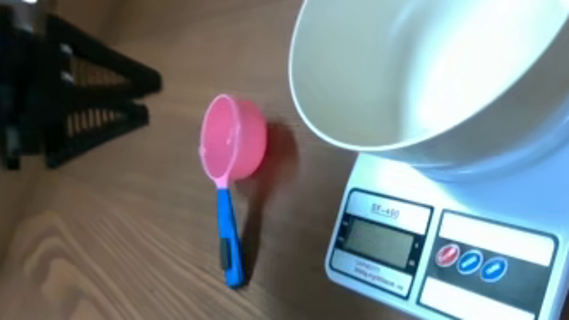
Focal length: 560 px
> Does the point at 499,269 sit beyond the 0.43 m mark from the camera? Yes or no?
No
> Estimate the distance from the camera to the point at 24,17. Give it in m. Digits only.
0.365
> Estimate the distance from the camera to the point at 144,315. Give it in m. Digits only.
0.532
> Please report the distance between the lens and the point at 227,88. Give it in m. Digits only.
0.578
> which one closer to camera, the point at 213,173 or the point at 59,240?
point at 213,173
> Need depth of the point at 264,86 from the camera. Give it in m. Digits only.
0.528
